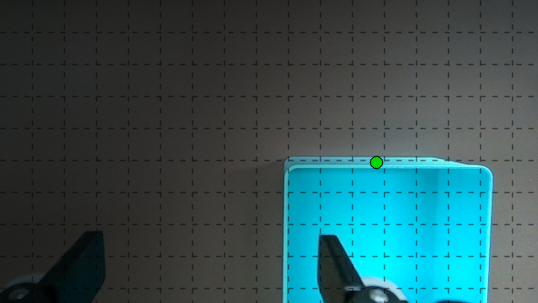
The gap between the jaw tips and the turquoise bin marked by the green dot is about 34.5 cm.
